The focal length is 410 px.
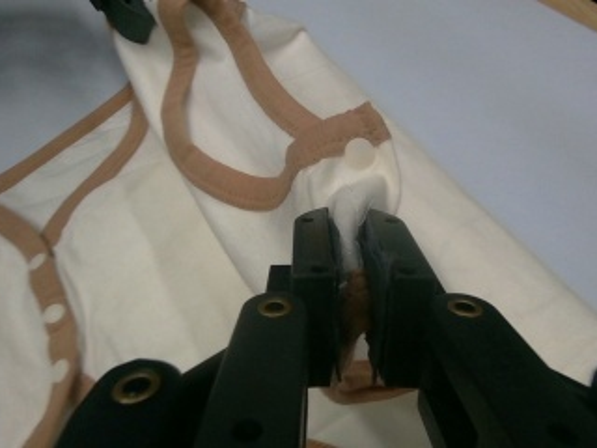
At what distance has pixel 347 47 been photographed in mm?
310

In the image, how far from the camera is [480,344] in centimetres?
6.1

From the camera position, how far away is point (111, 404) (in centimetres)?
5.4

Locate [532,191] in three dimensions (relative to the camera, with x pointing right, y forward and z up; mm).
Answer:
(133, 228, 19)

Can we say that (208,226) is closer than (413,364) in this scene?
No

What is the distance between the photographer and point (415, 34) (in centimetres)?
32.5

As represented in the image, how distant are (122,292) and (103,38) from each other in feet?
0.734

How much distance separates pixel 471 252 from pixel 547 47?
24.2 centimetres

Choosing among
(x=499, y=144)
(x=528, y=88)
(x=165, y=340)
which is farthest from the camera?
(x=528, y=88)

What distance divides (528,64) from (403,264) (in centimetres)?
30.3

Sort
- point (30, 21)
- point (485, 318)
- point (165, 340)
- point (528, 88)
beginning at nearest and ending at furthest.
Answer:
point (485, 318) < point (165, 340) < point (528, 88) < point (30, 21)

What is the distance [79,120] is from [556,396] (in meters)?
0.277

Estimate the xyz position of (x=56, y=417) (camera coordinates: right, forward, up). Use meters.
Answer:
(-0.089, 0.151, -0.072)

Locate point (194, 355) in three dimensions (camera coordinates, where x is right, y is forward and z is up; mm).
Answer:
(-43, 168, -54)

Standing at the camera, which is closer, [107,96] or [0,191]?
[0,191]

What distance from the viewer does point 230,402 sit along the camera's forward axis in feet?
0.170

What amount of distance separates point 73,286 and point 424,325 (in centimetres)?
16.7

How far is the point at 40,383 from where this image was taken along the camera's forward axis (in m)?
0.160

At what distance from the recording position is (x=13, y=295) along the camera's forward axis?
182mm

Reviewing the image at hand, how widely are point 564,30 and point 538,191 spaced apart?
0.651 ft

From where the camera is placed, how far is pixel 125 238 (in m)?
0.201

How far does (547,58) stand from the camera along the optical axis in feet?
1.012

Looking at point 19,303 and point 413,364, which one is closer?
point 413,364
